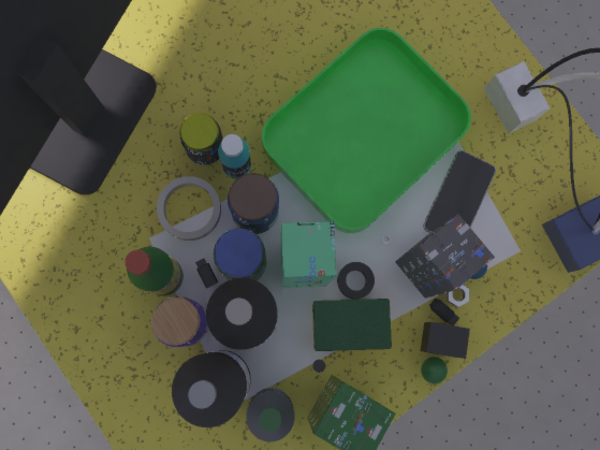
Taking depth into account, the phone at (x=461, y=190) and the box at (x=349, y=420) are 43.0cm apart.
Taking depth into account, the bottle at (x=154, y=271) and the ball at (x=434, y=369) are 43.8cm apart.
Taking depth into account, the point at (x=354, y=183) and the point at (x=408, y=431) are 87.5cm apart.
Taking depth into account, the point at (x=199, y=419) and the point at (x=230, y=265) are 22.4cm apart.
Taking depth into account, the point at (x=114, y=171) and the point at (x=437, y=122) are 51.8cm apart.
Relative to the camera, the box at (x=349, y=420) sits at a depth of 98.2cm.
